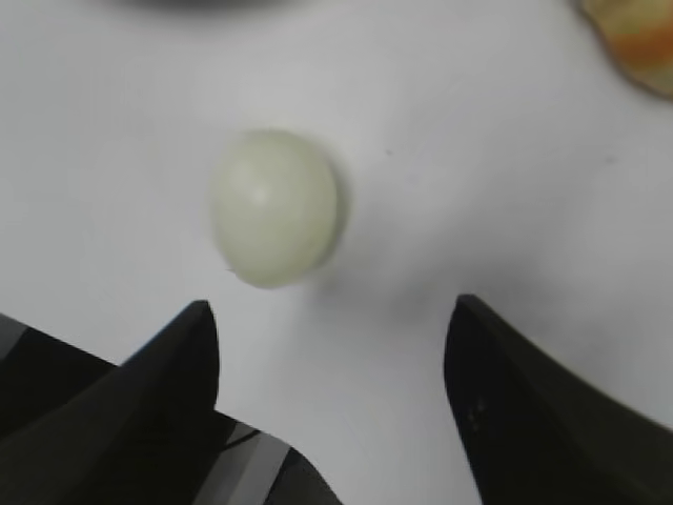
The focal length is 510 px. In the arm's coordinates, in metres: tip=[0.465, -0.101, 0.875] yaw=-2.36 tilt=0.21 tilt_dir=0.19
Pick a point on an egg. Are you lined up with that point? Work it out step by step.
Egg: pixel (276, 206)
Spot straight below the gripper: (369, 228)
Error right in the picture ≈ -0.027 m
Error up in the picture ≈ 0.018 m
Picture right, in the arm's axes = (cos(yaw), sin(yaw)) = (cos(-2.36), sin(-2.36)) = (-0.710, -0.704)
Picture up, in the arm's axes = (-sin(yaw), cos(yaw)) = (0.704, -0.710)
Move = error right × picture right + error up × picture up = -0.027 × (-0.710, -0.704) + 0.018 × (0.704, -0.710) = (0.032, 0.006) m
Target = tip + move = (0.465, -0.101) + (0.032, 0.006) = (0.497, -0.095) m
Distance to move = √(0.032² + 0.006²) = 0.033 m
Lined up (within 0.02 m)? 0.033 ≥ 0.02, so no
